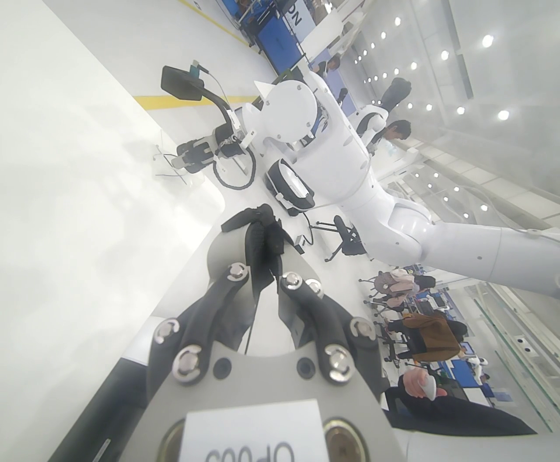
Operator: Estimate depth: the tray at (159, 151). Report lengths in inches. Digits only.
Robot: 16.7
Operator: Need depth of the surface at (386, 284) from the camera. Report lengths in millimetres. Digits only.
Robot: 3270
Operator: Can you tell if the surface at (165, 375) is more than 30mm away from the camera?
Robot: Yes.
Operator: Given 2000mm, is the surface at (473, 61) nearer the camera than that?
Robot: No.
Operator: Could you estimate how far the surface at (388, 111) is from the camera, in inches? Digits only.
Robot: 72.6
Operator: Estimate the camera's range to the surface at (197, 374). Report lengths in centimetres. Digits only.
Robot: 5.7
